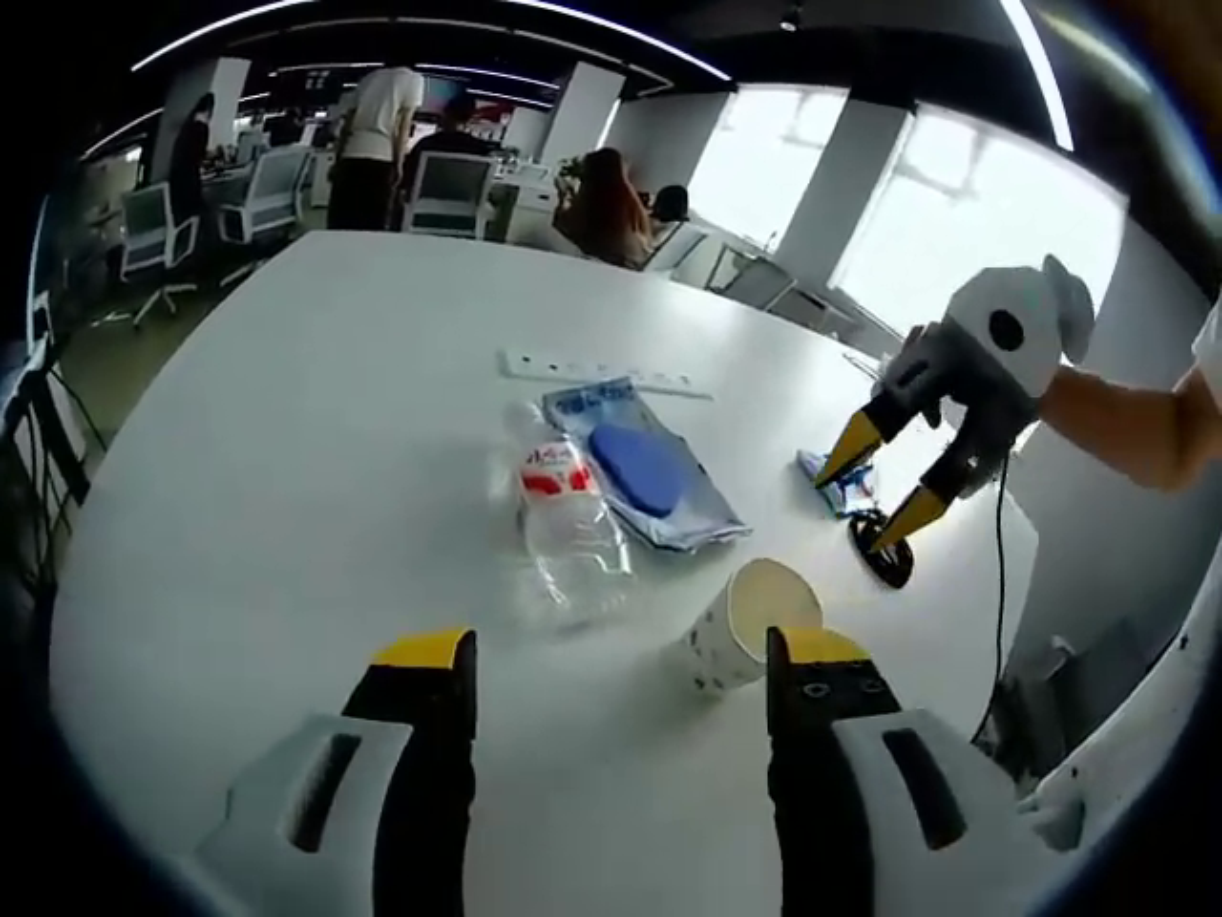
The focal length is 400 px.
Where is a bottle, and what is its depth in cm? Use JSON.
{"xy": [579, 572], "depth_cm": 23.6}
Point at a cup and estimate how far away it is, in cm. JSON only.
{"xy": [722, 654], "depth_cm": 19.3}
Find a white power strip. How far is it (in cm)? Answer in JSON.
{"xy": [520, 363], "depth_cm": 45.1}
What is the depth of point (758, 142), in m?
2.886
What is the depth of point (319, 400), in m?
0.296
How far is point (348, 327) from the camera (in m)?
0.392
